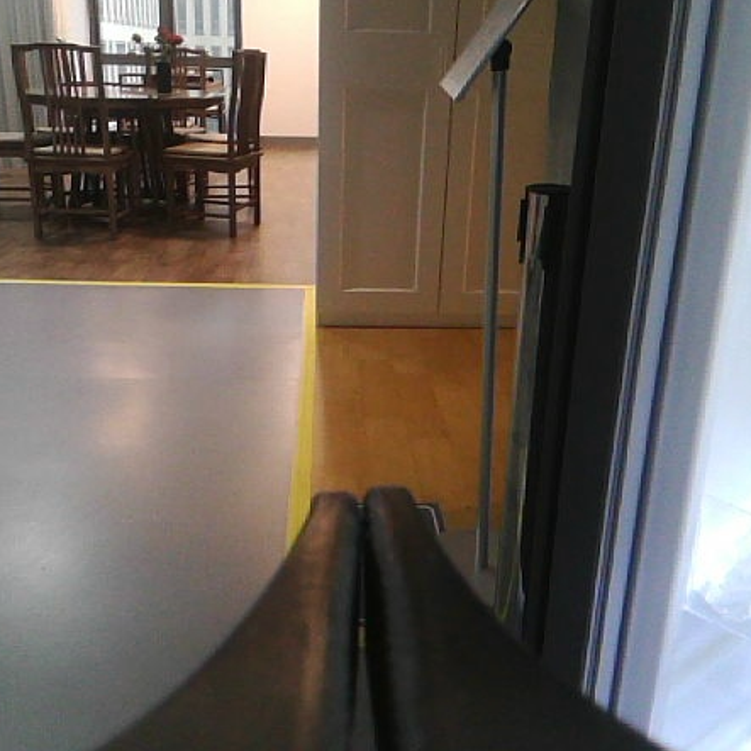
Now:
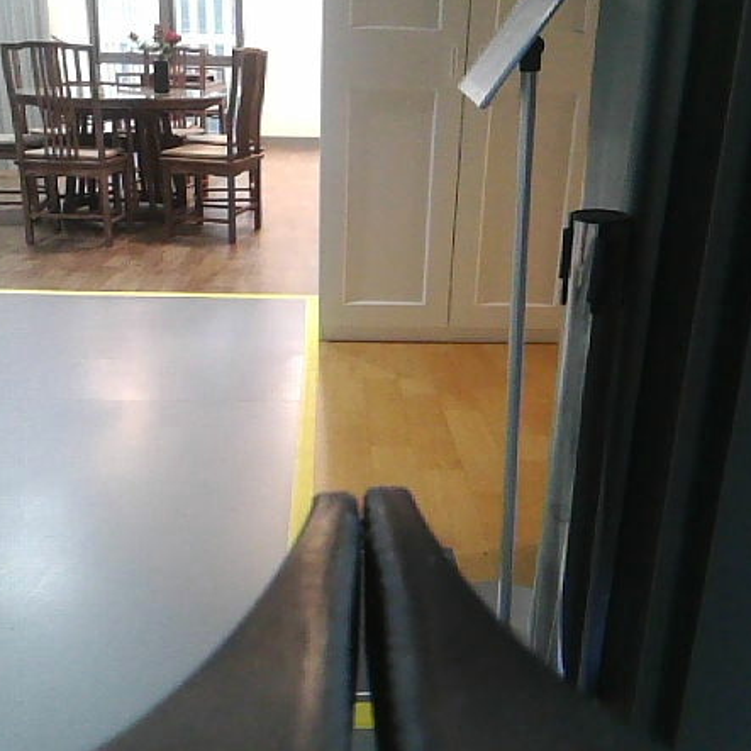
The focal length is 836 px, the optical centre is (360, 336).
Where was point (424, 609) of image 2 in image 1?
on the gripper
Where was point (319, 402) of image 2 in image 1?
[316, 381]
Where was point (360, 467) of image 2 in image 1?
[355, 436]
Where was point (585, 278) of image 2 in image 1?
[538, 240]
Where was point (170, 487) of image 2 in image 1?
[180, 453]
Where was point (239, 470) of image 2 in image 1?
[243, 439]
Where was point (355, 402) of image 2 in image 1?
[350, 381]
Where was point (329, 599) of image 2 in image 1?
on the gripper
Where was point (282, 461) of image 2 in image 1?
[282, 432]
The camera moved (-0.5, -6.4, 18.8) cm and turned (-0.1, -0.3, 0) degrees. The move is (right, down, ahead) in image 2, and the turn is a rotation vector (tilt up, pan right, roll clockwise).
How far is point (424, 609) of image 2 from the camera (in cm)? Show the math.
In image 1: it moves with the camera, so can't triangulate
Estimated depth ≈ 8.4 cm
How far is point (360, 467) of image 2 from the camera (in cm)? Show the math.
In image 1: (355, 436)
Lens distortion: small
Corrected for the turn = (355, 436) rotated by (0.1, 0.3, 0) degrees = (359, 435)
Disparity in y = 435 - 467 = -32 px
Pixels from centre = 435 - 336 = 99 px
Depth = (focal length × move down - pixels from centre × move ahead) / disparity = (836 × (-6.4) - 99 × 18.8) / (-32) = (-5350.4 - 1861.2) / (-32) = -7211.6 / (-32) = 225.4 cm
